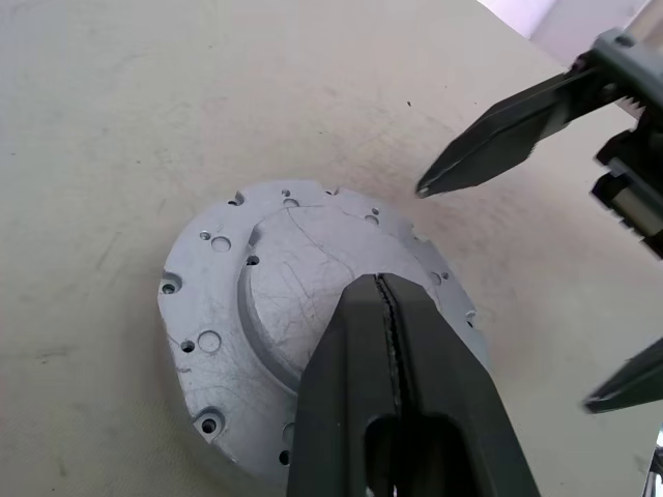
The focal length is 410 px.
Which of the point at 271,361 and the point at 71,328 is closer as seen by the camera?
the point at 271,361

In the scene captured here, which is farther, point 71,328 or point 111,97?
point 111,97

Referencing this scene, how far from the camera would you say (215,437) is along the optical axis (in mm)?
81

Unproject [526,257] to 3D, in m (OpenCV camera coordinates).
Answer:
(0.101, 0.004, 0.210)

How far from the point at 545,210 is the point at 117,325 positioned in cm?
23.1

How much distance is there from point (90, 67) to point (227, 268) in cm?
12.7

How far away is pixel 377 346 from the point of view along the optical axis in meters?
0.07

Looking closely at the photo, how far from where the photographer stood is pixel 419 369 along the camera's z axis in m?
0.06

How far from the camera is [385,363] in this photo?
0.210ft

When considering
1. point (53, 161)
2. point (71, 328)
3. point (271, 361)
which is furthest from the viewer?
point (53, 161)

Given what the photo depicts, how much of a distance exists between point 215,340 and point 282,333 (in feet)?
0.05

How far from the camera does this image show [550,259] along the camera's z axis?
21.7 centimetres

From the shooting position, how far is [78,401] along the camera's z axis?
0.10 meters

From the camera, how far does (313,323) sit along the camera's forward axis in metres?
0.10

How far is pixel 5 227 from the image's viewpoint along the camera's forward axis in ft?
0.39

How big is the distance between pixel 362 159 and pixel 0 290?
151 millimetres

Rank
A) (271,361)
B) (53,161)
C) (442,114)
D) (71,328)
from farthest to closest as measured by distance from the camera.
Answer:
(442,114) → (53,161) → (71,328) → (271,361)

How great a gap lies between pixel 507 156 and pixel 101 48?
0.572 feet

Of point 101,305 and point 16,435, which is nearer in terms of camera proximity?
point 16,435

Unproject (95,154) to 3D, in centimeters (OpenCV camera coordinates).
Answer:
(-8.5, -3.4, 14.6)

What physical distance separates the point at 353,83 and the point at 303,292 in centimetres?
17.4

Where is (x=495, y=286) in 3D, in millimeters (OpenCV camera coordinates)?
(76, 17, 189)

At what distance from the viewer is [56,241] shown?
12.3 cm
